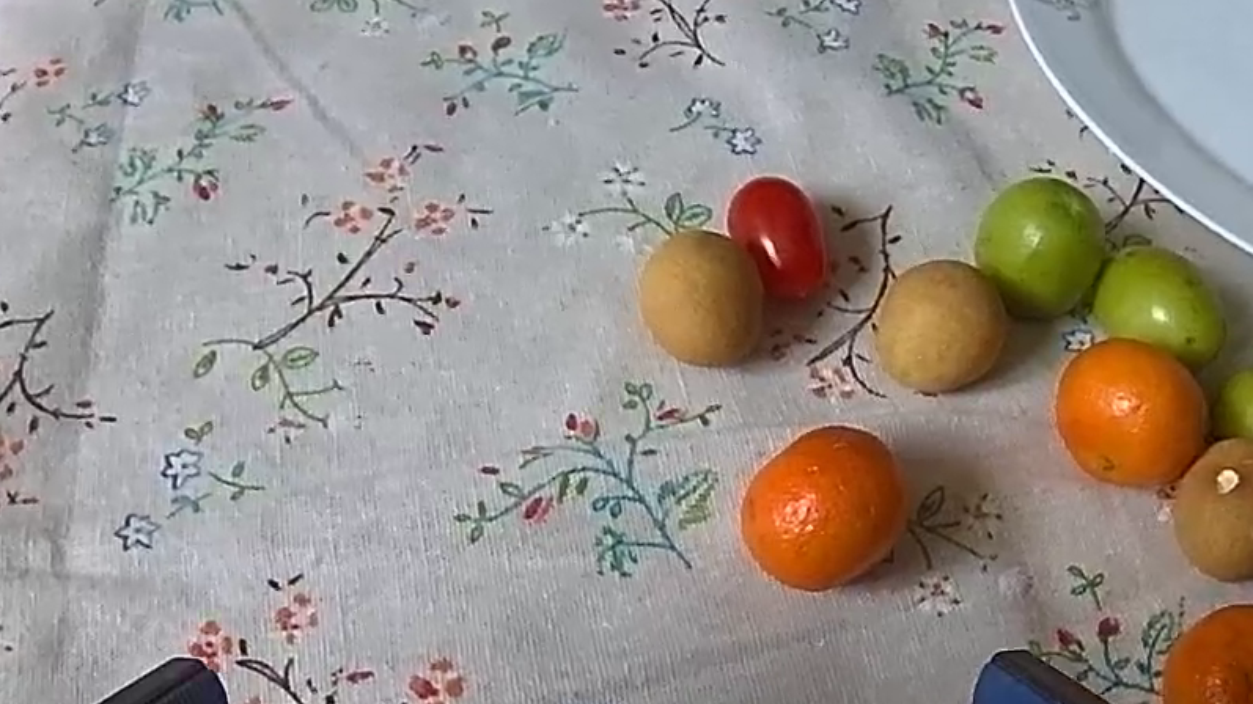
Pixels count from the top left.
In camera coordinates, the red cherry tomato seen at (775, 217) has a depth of 25.8cm.
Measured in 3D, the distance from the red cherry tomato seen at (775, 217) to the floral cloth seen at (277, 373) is 11.6cm.
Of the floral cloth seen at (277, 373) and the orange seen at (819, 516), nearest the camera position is the orange.
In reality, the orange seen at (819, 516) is 3.1cm wide.
